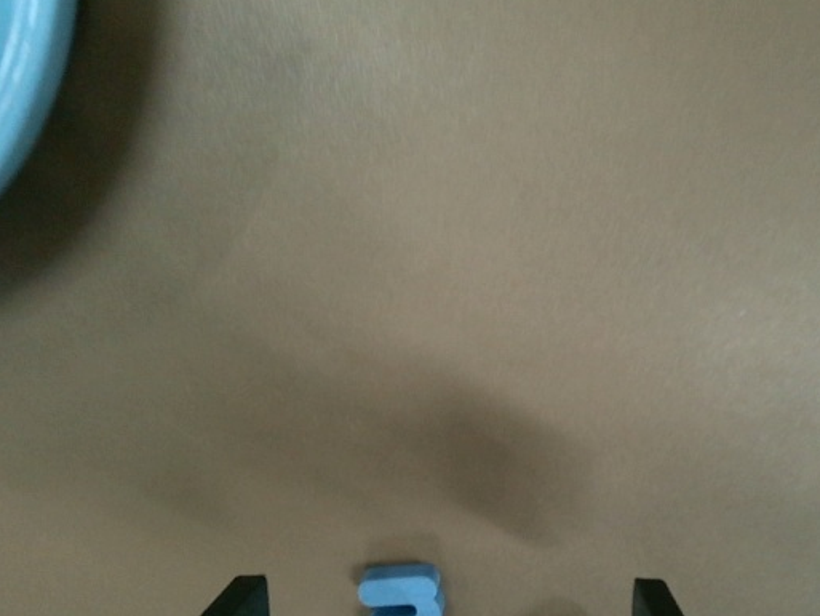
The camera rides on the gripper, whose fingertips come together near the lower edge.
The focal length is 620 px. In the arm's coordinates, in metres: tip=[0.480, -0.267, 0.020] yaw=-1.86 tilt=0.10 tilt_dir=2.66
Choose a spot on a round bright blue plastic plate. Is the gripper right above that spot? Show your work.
Round bright blue plastic plate: pixel (21, 24)
Spot straight below the gripper: (457, 565)
Gap right in the picture: about -0.087 m
Gap up in the picture: about 0.143 m
Picture right, in the arm's axes = (cos(yaw), sin(yaw)) = (cos(-1.86), sin(-1.86)) = (-0.285, -0.958)
Picture up, in the arm's axes = (-sin(yaw), cos(yaw)) = (0.958, -0.285)
Move = gap right * picture right + gap up * picture up = -0.087 * (-0.285, -0.958) + 0.143 * (0.958, -0.285) = (0.162, 0.043) m
Target = tip + move = (0.480, -0.267) + (0.162, 0.043) = (0.642, -0.224) m
Distance to move = sqrt(0.162^2 + 0.043^2) = 0.168 m
Lined up (within 0.02 m)? 0.168 >= 0.02, so no
